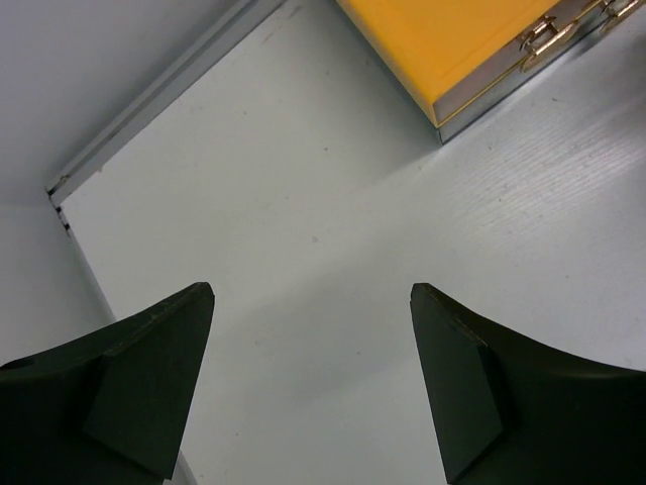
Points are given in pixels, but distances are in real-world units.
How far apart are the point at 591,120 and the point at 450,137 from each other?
0.394ft

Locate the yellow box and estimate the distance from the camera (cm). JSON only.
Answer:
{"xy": [455, 40], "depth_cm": 23.5}

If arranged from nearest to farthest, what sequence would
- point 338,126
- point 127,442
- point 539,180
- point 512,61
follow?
point 127,442 < point 512,61 < point 539,180 < point 338,126

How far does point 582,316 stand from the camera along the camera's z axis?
355 mm

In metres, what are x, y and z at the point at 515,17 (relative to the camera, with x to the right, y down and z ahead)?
(0.109, -0.132, 0.224)

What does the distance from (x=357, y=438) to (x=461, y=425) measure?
0.372 meters

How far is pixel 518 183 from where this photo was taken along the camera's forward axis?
366mm

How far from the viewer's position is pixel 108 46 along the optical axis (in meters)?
0.452

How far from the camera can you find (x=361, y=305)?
1.380ft

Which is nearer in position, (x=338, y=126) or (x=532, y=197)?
(x=532, y=197)

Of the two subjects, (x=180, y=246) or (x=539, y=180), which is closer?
(x=539, y=180)

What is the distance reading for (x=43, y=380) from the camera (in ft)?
0.205

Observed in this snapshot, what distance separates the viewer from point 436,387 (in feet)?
0.389

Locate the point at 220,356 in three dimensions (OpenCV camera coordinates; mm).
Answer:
(-128, 132, 479)

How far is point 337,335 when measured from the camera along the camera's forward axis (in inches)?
16.96

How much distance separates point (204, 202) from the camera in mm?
475

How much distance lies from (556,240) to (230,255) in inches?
13.47

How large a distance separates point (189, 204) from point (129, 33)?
20.7 cm
